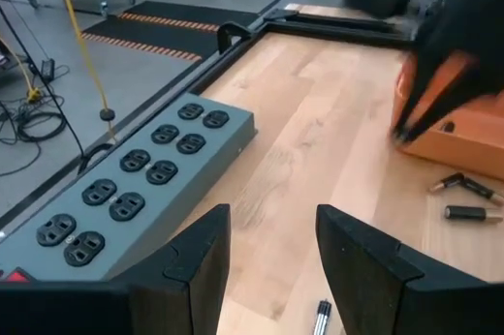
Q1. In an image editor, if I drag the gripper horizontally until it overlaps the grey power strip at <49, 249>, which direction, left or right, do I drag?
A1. left

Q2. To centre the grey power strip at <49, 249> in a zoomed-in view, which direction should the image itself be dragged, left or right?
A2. right

